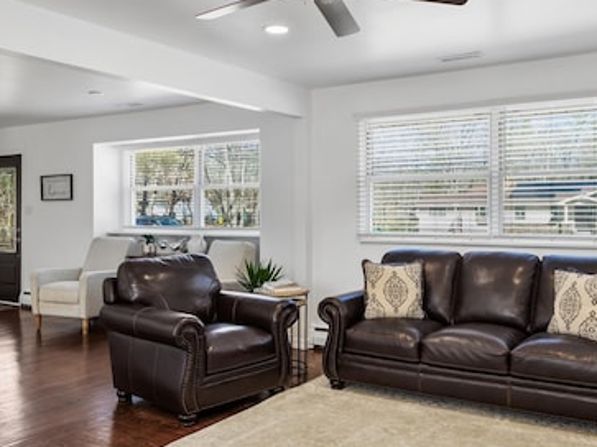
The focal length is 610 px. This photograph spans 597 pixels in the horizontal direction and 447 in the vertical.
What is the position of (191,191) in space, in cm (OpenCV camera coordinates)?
(-128, -39, 740)

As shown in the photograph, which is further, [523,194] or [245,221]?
[245,221]

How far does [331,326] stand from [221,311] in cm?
82

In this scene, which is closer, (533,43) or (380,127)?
(533,43)

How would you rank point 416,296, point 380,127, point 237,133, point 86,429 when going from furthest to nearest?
1. point 237,133
2. point 380,127
3. point 416,296
4. point 86,429

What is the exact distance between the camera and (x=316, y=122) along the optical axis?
5.89 metres

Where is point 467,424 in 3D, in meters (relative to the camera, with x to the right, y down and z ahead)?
(1.01, 1.19, 3.60)

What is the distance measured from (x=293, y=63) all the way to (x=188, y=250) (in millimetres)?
2830

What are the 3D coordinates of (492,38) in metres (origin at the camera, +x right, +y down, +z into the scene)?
(1.33, -1.27, 4.09)

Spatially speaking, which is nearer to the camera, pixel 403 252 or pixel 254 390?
pixel 254 390

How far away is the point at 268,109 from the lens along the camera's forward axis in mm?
5370

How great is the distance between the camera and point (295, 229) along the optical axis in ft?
19.2

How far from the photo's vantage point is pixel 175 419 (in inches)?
149

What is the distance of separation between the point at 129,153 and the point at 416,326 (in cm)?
509

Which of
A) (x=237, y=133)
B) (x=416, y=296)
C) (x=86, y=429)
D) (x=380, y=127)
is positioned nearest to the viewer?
(x=86, y=429)

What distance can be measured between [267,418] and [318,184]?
265 cm

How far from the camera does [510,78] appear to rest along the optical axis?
15.8ft

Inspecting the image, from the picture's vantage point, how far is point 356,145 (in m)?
5.66

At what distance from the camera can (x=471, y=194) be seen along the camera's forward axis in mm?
5104

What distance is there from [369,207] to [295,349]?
58.5 inches

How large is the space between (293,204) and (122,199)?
10.3 feet

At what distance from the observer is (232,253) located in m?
6.26

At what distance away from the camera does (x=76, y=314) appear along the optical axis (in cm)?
647
